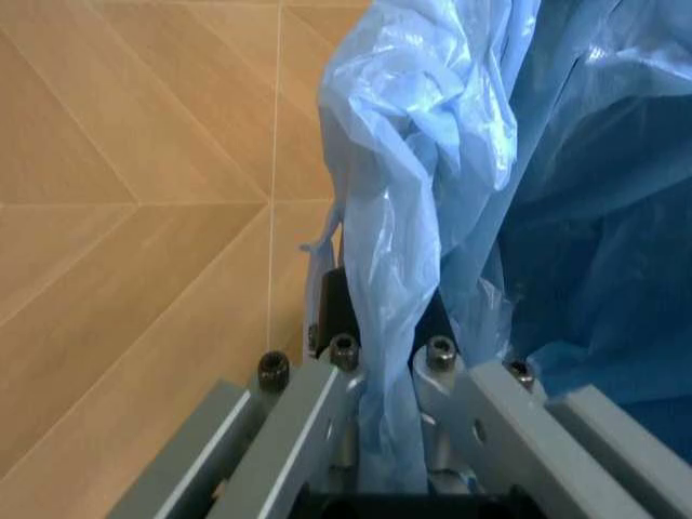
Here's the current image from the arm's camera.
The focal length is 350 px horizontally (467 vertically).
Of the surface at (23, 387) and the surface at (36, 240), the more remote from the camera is the surface at (36, 240).
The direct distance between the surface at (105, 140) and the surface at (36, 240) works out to 16 cm.
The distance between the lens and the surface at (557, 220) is 20 cm.
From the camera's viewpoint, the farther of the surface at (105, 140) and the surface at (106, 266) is the surface at (105, 140).
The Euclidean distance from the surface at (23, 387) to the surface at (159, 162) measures 30 cm.
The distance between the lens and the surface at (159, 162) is 58 cm.
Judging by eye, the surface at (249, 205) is 56 cm from the camera.
